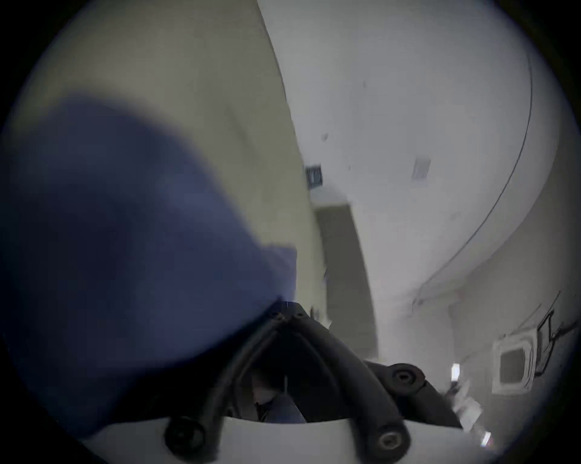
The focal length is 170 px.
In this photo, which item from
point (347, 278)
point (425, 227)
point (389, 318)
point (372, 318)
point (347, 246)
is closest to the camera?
point (372, 318)

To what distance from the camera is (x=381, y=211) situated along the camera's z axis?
1492 mm

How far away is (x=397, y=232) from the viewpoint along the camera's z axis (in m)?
1.690

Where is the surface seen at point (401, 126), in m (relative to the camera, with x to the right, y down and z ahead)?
(0.730, -0.707, 0.838)

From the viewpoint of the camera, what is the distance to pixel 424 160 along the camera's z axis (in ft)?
3.321

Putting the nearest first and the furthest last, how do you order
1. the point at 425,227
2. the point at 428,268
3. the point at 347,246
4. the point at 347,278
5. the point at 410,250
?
the point at 347,278, the point at 347,246, the point at 425,227, the point at 410,250, the point at 428,268

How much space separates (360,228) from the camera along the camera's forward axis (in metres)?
1.677

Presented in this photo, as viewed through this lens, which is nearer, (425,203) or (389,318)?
(425,203)

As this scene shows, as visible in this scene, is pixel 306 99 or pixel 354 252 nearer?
pixel 306 99

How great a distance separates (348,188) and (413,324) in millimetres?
3744

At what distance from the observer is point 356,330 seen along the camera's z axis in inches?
29.96

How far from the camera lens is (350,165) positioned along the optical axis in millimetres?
1133

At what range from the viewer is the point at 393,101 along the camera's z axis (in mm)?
720

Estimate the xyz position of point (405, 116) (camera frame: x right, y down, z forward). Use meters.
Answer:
(0.744, -0.752, 0.777)

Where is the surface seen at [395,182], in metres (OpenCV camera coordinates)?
(0.869, -0.417, 1.219)

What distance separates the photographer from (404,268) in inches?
83.92

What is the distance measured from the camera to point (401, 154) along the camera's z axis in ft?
3.312

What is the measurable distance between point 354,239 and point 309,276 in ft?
2.165

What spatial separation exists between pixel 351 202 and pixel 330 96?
0.897 metres

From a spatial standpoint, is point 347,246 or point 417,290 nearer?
point 347,246

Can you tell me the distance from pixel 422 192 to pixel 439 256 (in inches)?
57.98

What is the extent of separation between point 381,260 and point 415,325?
2.580 m

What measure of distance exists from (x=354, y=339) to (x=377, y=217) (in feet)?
3.951
